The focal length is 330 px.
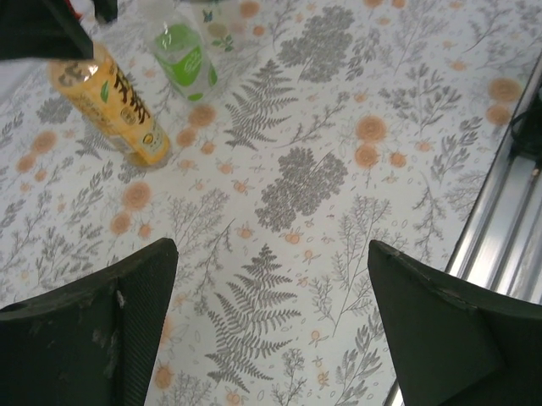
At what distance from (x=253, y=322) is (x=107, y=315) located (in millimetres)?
300

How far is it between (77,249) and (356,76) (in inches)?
17.67

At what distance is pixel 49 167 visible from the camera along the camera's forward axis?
0.49 meters

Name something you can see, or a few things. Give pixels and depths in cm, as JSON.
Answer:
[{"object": "amber bottle", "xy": [114, 106], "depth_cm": 34.3}, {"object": "rail", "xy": [500, 236], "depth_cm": 36.7}, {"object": "green-label bottle", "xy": [186, 59], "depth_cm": 40.5}]

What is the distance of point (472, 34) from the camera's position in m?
0.47

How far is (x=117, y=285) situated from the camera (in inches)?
3.77

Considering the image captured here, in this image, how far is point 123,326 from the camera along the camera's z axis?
0.10m

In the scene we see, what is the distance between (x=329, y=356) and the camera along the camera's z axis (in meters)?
0.35

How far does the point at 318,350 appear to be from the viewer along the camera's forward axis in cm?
35.1

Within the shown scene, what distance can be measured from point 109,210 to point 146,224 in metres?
0.06

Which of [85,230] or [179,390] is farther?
[85,230]

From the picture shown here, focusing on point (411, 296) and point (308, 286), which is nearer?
point (411, 296)

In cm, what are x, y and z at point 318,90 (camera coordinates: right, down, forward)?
(7.3, -16.1, 47.1)

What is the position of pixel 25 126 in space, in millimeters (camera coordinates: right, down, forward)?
(-387, -124, 525)

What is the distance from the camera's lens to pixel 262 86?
1.597 feet

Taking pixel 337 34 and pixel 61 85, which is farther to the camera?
pixel 337 34

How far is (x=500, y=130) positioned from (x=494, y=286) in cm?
19.7

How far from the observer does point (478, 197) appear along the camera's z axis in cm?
38.7
